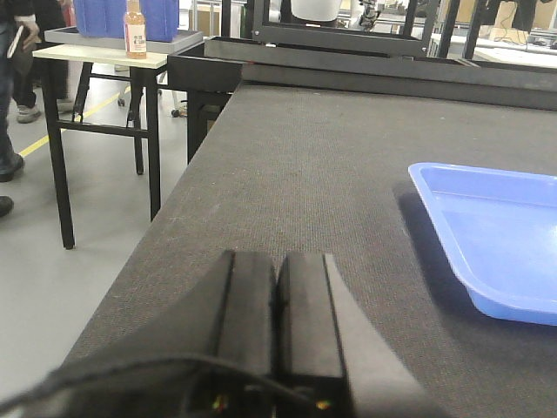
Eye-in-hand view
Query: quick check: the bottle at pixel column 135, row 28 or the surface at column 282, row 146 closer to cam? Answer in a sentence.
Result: The closer one is the surface at column 282, row 146.
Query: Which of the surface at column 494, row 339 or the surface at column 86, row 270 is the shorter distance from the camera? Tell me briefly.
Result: the surface at column 494, row 339
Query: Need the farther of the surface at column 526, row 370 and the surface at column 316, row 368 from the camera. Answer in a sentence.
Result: The surface at column 526, row 370 is further away.
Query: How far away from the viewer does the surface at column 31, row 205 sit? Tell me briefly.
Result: Looks like 1.891 metres.
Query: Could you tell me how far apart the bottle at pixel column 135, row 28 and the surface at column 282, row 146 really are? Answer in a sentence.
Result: They're about 0.844 metres apart.
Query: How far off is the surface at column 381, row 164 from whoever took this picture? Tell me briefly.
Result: 0.606 metres from the camera.
